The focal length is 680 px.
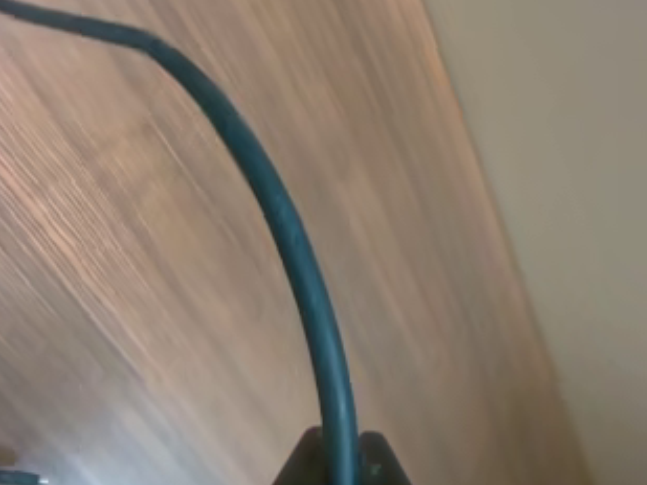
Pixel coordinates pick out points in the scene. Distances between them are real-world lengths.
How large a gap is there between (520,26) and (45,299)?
40.8 cm

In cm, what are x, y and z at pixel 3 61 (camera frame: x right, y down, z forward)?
(-17.5, -9.9, 37.5)

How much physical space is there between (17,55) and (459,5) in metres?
0.354

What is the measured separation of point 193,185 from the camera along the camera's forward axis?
46.3cm

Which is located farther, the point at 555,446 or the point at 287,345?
the point at 555,446

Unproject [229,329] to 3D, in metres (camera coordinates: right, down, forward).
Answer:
(-0.068, 0.063, 0.497)

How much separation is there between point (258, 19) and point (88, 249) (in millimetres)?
200

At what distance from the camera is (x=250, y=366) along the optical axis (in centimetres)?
51.2

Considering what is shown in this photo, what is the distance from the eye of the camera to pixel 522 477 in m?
0.796

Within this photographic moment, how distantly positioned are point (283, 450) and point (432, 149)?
0.964 ft

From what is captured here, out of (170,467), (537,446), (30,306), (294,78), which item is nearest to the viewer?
(30,306)

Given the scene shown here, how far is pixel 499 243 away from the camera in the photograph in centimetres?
71.0

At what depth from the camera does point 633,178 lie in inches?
22.12

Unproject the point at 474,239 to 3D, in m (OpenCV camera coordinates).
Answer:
(0.152, -0.003, 0.679)

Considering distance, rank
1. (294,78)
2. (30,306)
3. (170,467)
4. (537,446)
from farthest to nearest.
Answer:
1. (537,446)
2. (294,78)
3. (170,467)
4. (30,306)

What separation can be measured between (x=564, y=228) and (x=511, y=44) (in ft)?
0.638

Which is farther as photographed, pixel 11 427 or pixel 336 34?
pixel 336 34

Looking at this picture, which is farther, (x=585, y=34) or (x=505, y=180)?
(x=505, y=180)

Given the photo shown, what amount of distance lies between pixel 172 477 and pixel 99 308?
136 millimetres

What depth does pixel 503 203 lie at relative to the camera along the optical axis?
686 millimetres

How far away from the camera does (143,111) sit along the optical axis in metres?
0.433

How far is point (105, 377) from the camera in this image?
43.7 cm

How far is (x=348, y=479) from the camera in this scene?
78 mm
